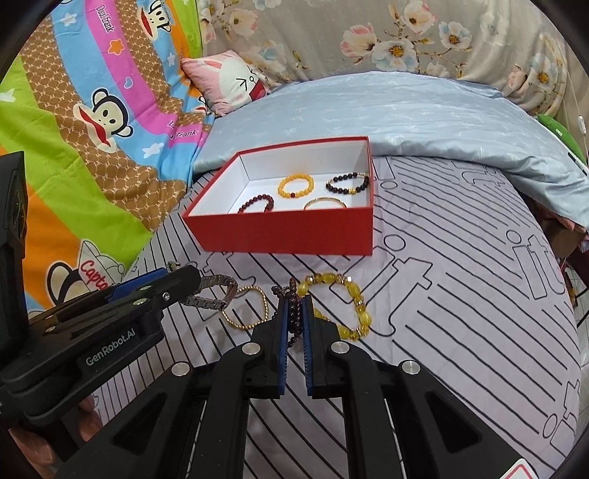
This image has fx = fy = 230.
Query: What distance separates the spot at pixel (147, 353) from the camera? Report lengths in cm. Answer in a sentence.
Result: Looking through the camera, the spot at pixel (147, 353) is about 21.2 cm away.
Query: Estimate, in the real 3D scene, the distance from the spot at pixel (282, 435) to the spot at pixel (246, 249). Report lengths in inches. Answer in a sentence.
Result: Measured point to point, the spot at pixel (282, 435) and the spot at pixel (246, 249) are 8.3 in apart.
